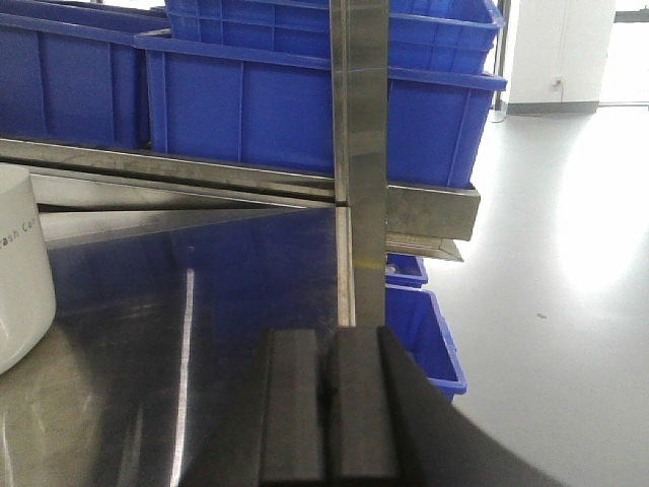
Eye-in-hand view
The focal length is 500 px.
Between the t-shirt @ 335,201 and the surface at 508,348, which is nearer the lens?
Not in this picture
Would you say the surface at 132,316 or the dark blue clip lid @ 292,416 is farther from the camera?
Can't see any dark blue clip lid
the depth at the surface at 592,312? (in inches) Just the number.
73.3
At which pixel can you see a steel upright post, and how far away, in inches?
360,152, 23.3 inches
